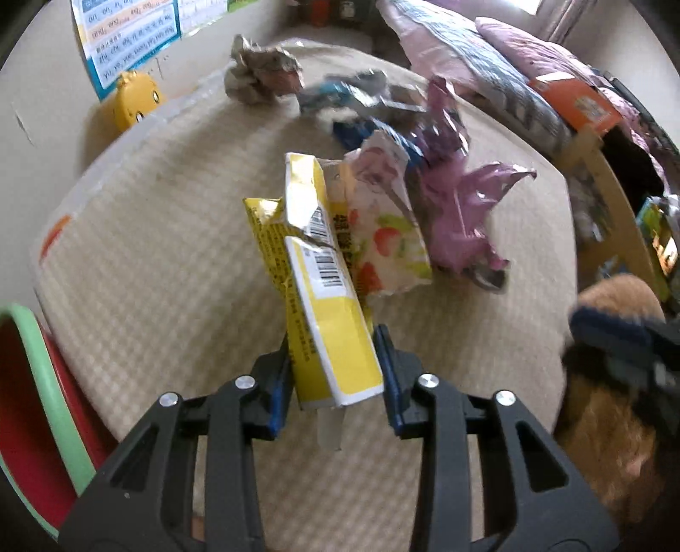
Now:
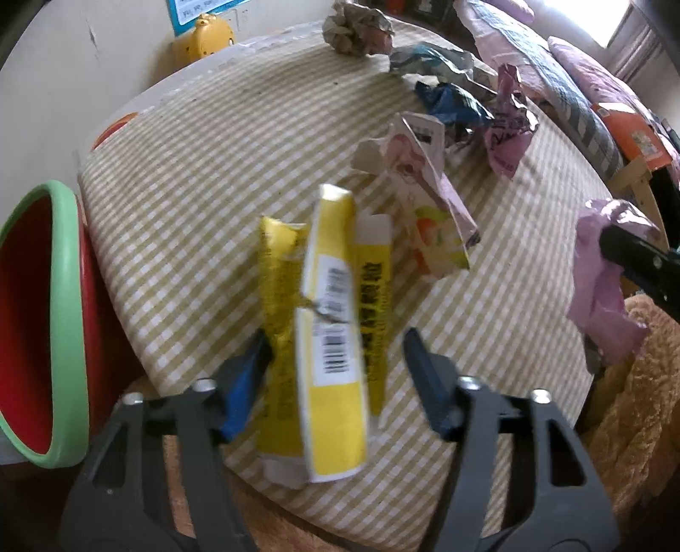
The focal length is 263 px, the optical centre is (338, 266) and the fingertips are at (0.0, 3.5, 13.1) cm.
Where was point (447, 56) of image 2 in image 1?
[357, 85]
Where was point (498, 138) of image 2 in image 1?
[430, 164]
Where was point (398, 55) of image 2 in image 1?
[306, 96]
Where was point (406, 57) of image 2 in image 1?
[313, 97]
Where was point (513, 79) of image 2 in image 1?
[444, 93]
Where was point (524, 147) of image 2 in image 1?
[458, 168]
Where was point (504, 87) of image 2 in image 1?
[434, 103]
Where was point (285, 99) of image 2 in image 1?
[199, 180]
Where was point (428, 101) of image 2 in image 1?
[347, 144]
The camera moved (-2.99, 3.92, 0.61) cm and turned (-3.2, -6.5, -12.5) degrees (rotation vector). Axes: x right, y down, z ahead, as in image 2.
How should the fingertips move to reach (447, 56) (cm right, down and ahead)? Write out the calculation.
Match in image 1: (357, 85)
Lens distortion: too large to triangulate
Estimated depth ~ 16.8 cm
Right of the camera ~ 10.1 cm
Down from the camera ~ -19.6 cm
Offset = (right, down, depth) - fingertips = (10.1, -19.6, 16.8) - (0.0, 3.5, 13.1) = (10.1, -23.1, 3.7) cm
Between the fingers? no
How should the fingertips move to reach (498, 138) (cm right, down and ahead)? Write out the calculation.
Match in image 1: (430, 164)
Lens distortion: too large to triangulate
Estimated depth ~ 16.4 cm
Right of the camera ~ 12.9 cm
Down from the camera ~ -10.3 cm
Offset = (right, down, depth) - fingertips = (12.9, -10.3, 16.4) - (0.0, 3.5, 13.1) = (12.9, -13.8, 3.3) cm
Between the fingers? no
